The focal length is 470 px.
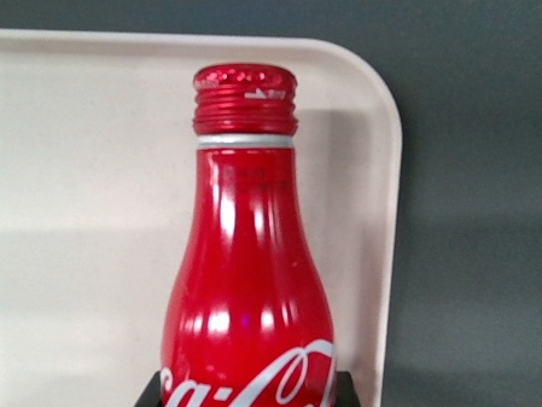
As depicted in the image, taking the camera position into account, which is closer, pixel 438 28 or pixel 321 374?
pixel 321 374

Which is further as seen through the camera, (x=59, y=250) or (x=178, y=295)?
(x=59, y=250)

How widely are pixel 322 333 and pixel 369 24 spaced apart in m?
0.11

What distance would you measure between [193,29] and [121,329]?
0.12m

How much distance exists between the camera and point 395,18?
17.2 cm

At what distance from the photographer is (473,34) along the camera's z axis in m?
0.17

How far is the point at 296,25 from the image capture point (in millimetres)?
174

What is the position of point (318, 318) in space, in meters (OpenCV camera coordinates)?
(0.012, 0.030, 0.119)

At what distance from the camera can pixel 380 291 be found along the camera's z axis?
0.17 m

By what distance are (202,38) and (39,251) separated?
0.339ft

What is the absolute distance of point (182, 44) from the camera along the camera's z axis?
17.2 cm

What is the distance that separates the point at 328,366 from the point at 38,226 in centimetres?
12.7

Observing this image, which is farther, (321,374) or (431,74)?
(431,74)

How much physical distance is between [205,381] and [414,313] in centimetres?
9.3

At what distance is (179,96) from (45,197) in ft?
0.21

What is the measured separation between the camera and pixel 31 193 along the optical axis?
182 millimetres

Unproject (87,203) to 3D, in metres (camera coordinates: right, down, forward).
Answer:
(-0.071, 0.000, 0.180)

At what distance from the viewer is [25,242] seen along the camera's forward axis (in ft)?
0.60

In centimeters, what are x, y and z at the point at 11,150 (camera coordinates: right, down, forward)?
(-10.1, -2.0, 18.2)

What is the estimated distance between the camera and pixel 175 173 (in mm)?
178

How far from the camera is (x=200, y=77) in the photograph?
0.391 feet
